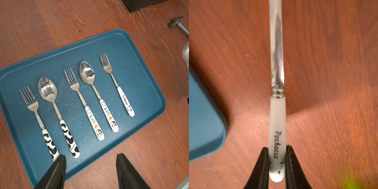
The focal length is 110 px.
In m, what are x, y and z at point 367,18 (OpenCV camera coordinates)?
(0.070, -0.059, 0.090)

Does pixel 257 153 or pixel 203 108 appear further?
pixel 257 153

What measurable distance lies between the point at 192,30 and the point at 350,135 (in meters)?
0.192

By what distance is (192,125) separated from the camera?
0.122 m

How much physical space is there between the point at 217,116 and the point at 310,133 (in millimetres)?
104

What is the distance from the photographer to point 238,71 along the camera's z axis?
0.104m

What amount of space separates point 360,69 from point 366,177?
0.468ft

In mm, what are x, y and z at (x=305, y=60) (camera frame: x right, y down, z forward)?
(21, -30, 101)

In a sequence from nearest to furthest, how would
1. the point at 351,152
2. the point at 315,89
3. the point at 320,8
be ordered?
the point at 320,8 < the point at 315,89 < the point at 351,152

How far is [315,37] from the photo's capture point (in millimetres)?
94

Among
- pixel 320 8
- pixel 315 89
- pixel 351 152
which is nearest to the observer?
pixel 320 8

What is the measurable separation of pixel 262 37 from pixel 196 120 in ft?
0.381

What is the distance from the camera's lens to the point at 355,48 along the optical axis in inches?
3.85

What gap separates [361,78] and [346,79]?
14 mm

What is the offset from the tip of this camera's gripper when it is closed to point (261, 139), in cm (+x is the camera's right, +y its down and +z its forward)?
(-2.4, 0.2, 3.5)

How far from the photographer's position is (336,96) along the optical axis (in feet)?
0.369

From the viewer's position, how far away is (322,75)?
105 mm

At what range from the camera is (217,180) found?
0.157 meters

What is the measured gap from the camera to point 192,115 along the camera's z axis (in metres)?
0.117

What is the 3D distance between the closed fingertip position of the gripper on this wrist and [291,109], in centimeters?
4.2

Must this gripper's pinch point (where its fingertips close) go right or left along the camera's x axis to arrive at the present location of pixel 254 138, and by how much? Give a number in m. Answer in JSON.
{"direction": "left", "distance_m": 0.032}

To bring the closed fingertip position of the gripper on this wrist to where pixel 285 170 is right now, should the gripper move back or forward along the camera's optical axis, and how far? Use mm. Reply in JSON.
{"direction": "back", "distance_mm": 18}

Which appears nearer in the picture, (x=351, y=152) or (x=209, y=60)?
(x=209, y=60)

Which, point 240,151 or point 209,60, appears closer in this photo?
point 209,60

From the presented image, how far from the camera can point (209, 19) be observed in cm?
8.9

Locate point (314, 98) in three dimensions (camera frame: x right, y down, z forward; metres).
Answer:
(0.032, 0.004, 0.113)

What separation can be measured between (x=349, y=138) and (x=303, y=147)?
0.182 ft
